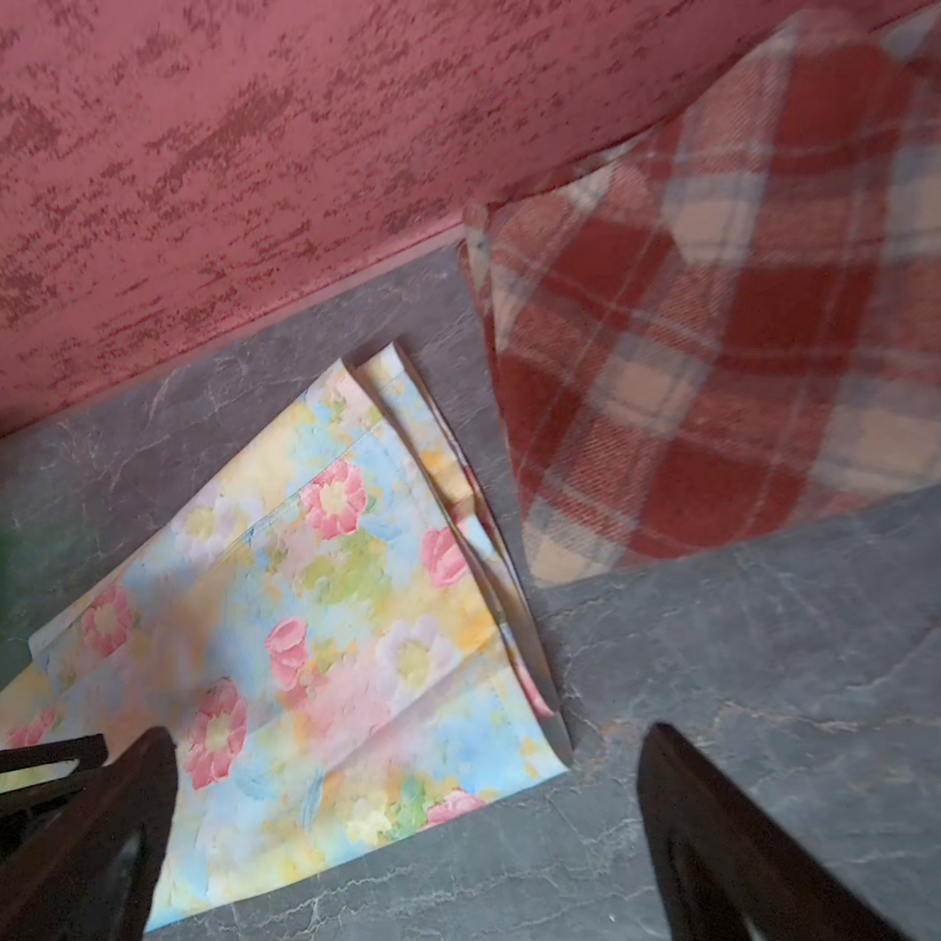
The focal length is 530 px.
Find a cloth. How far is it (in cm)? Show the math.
Pixel: (824, 302)
Endpoints: (742, 59), (868, 504)
Span in the image = √((868 − 742)² + (504 − 59)²) = 462 px
Real span ≈ 19.5 cm
Depth = focal length × real span ÷ span in the image = 530 × 19.5 ÷ 462 = 22.4 cm
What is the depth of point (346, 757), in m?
0.277
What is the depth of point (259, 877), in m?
0.275
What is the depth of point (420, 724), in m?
0.261
